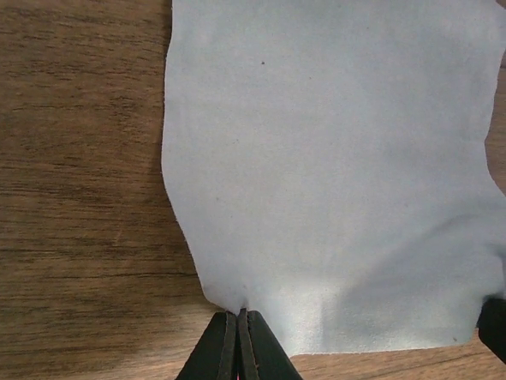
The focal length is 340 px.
vertical gripper-frame offset to the cloth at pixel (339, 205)? (in cm) Leave out the unit. Use signs: + is up. -> +2.1
The cloth — left of the gripper or not? -> No.
how far do the fingers have to go forward to get to the cloth
(in cm) Leave out the unit. -> 4.0
